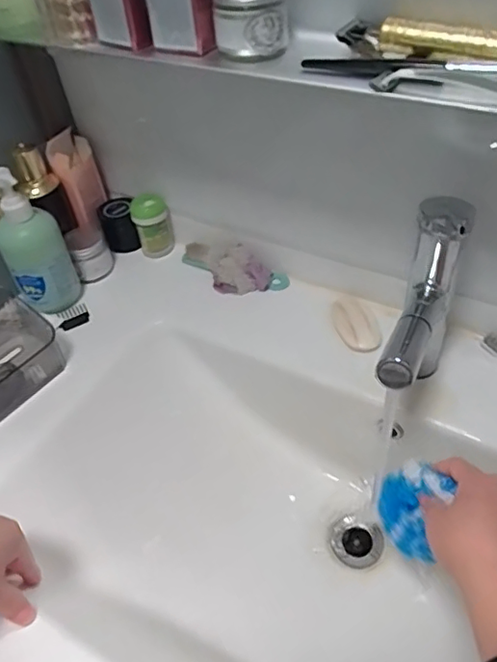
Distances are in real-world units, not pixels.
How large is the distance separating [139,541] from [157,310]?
0.911 ft

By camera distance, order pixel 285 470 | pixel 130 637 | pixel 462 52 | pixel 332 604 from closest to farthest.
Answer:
1. pixel 462 52
2. pixel 130 637
3. pixel 332 604
4. pixel 285 470

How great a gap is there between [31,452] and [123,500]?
0.389 feet

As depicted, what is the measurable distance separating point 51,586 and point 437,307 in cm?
44.0

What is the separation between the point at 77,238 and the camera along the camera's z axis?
2.416 ft

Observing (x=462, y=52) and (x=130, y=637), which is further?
(x=130, y=637)

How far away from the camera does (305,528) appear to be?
64.4cm

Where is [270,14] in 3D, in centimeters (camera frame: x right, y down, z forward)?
(1.7, -25.0, 42.3)

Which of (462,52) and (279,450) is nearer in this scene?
(462,52)

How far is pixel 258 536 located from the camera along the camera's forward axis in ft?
2.110

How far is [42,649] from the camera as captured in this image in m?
0.442

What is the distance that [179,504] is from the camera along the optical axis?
64.8cm

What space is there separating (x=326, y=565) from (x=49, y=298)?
45.8cm

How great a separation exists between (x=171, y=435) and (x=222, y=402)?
71 mm

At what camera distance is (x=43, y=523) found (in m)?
0.574

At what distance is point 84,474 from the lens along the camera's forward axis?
2.026 feet

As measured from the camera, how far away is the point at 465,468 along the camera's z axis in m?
0.450

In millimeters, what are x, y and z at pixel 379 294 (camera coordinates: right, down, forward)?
(172, -48, 704)

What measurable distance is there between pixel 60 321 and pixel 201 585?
0.358 meters

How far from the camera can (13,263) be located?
2.098 ft

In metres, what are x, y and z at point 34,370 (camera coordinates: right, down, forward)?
(-0.245, 0.045, 0.632)

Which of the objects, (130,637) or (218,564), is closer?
(130,637)

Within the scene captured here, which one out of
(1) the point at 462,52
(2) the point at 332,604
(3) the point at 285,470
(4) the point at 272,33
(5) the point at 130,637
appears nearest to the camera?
(1) the point at 462,52
